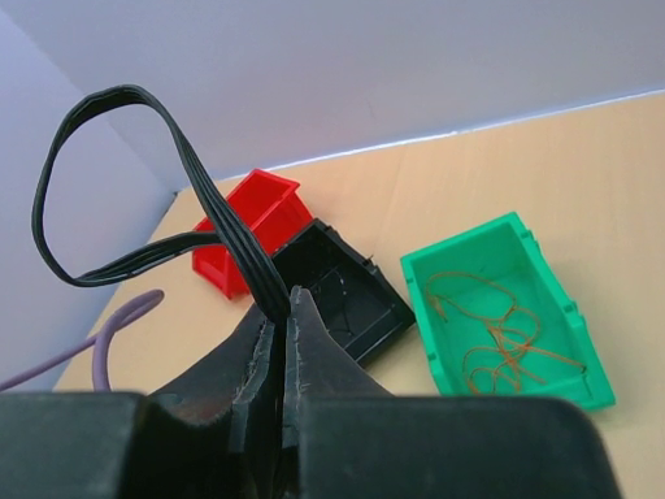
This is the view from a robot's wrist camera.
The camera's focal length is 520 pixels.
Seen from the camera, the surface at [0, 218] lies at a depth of 0.784 meters.
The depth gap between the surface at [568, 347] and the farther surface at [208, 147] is 0.499 meters.
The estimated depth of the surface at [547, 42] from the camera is 0.618 meters.
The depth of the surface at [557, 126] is 0.658 meters.
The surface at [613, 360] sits 0.443 meters from the camera.
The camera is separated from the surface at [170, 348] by 0.710 meters.
